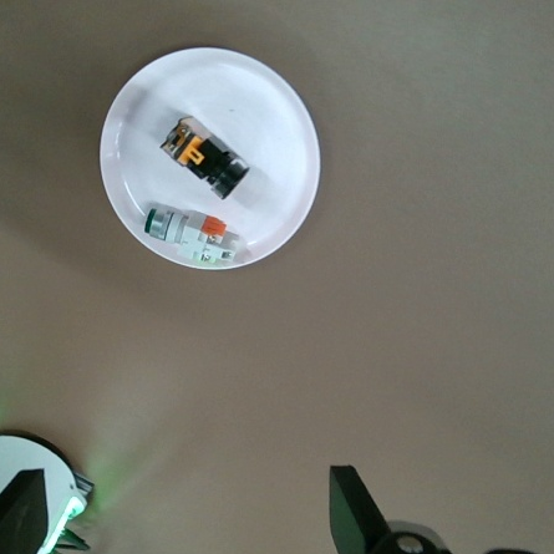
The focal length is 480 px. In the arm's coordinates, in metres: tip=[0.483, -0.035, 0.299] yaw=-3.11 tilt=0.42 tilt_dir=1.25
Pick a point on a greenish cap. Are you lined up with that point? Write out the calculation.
Greenish cap: pixel (189, 234)
Going straight down, the gripper lands at: (255, 203)
Error right in the image: about -0.055 m
Error up in the image: about -0.021 m
Image right, in the arm's axes = (cos(yaw), sin(yaw)) = (cos(-3.11), sin(-3.11)) = (-1.000, -0.032)
Image up, in the arm's axes = (-sin(yaw), cos(yaw)) = (0.032, -1.000)
Move = error right * image right + error up * image up = -0.055 * (-1.000, -0.032) + (-0.021) * (0.032, -1.000) = (0.054, 0.023) m
Target = tip + move = (0.483, -0.035) + (0.054, 0.023) = (0.537, -0.012) m
Distance to move = sqrt(0.054^2 + 0.023^2) = 0.059 m
Lined up (within 0.02 m)? 0.059 >= 0.02, so no
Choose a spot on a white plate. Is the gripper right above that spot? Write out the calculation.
White plate: pixel (130, 137)
Going straight down, the gripper lands at: (255, 203)
Error right in the image: about -0.108 m
Error up in the image: about 0.054 m
Image right, in the arm's axes = (cos(yaw), sin(yaw)) = (cos(-3.11), sin(-3.11)) = (-1.000, -0.032)
Image up, in the arm's axes = (-sin(yaw), cos(yaw)) = (0.032, -1.000)
Move = error right * image right + error up * image up = -0.108 * (-1.000, -0.032) + 0.054 * (0.032, -1.000) = (0.110, -0.051) m
Target = tip + move = (0.483, -0.035) + (0.110, -0.051) = (0.593, -0.086) m
Distance to move = sqrt(0.110^2 + (-0.051)^2) = 0.121 m
Lined up (within 0.02 m)? 0.121 >= 0.02, so no
